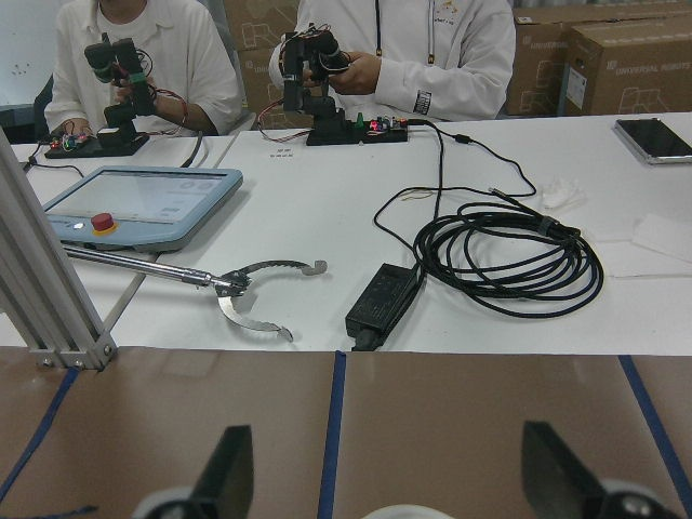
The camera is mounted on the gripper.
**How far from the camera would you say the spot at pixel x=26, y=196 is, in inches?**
I'd say 14.2 in.

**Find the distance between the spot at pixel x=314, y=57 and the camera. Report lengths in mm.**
Roughly 982 mm.

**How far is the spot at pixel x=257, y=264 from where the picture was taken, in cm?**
That's 66.7 cm.

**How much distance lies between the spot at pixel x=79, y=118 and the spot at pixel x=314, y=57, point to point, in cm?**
Around 82.3 cm, point to point.

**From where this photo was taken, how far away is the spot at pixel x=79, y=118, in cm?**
The spot at pixel x=79, y=118 sits about 142.2 cm away.

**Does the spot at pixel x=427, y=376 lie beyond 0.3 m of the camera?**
Yes

